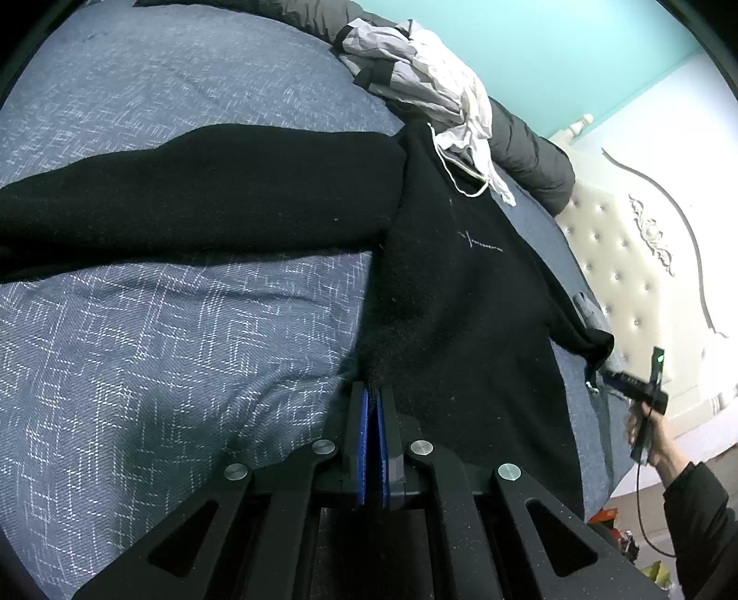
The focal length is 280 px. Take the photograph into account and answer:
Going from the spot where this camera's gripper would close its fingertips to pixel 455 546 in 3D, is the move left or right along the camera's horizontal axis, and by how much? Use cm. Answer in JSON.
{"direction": "right", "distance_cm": 1.7}

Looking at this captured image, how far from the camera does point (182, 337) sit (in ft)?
0.371

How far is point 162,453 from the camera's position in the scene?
8.2cm

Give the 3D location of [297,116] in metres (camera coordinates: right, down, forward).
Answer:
(-0.079, -0.211, 0.244)

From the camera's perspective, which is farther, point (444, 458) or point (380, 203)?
point (380, 203)

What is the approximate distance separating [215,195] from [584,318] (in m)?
0.848

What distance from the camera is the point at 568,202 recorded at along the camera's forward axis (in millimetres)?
949

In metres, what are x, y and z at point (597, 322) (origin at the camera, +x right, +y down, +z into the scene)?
(0.620, 0.027, 0.599)

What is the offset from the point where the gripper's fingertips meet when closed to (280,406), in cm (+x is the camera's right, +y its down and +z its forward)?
(-4.3, 1.0, -0.6)

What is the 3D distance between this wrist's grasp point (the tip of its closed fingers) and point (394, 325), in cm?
5.7

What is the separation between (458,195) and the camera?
370 millimetres

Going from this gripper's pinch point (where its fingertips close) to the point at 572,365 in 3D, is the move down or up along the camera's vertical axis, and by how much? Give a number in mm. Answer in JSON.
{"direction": "down", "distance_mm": 59}

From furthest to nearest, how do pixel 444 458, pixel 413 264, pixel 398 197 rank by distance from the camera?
pixel 398 197, pixel 413 264, pixel 444 458

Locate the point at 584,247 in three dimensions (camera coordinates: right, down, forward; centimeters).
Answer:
(87.7, -27.1, 90.7)

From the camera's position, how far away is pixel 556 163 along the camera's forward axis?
2.792 ft

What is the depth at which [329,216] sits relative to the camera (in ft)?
0.592

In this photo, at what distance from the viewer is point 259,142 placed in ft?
0.517

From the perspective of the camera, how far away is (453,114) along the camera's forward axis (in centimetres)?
47.5

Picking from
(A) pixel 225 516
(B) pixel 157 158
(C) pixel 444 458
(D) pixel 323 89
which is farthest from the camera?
(D) pixel 323 89

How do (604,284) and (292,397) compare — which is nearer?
(292,397)

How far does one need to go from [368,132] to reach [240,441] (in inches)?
12.09

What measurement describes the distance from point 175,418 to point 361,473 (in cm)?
8.5

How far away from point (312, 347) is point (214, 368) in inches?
2.25

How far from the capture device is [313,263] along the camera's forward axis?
186mm

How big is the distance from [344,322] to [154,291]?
116 millimetres

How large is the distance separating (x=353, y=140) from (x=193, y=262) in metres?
0.197

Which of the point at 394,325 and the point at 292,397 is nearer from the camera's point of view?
the point at 292,397
